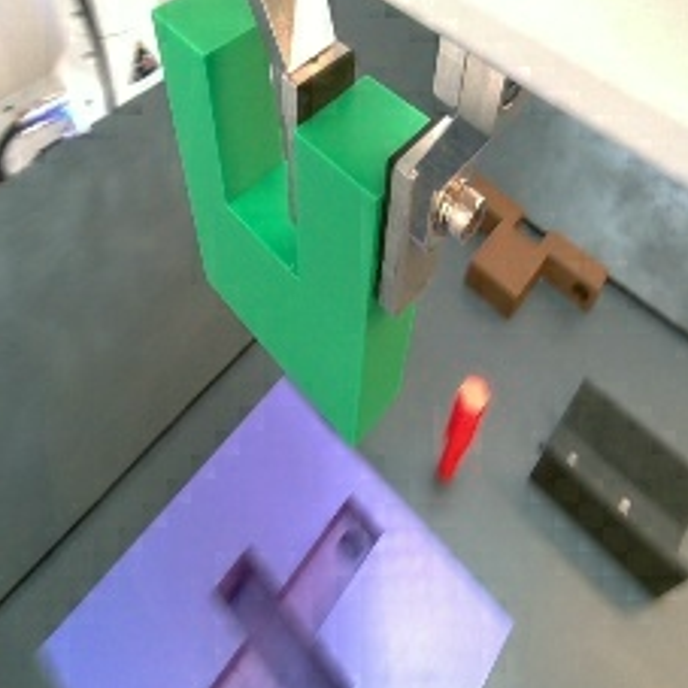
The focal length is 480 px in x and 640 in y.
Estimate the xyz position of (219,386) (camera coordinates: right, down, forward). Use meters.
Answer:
(-0.125, 0.032, 0.472)

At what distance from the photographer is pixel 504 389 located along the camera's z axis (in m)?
0.49

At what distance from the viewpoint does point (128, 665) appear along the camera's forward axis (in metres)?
0.31

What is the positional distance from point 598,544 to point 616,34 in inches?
16.84

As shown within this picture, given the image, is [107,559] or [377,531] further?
[107,559]

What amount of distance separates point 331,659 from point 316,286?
0.23 metres

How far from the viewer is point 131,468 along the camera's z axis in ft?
1.40

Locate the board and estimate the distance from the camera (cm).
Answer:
(256, 598), 36.8 cm

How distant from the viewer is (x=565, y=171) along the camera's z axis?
22.68 inches

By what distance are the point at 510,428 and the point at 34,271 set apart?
1.430ft

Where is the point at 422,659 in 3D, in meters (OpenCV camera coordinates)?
(0.053, 0.158, 0.320)

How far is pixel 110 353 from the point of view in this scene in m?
0.41

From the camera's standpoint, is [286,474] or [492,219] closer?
[286,474]

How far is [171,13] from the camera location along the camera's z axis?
16.3 cm

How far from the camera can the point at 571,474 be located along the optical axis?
39.7 cm

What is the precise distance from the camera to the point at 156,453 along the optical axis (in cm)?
43.6

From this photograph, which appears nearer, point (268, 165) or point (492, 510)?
point (268, 165)

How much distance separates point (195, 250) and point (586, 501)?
38.6cm
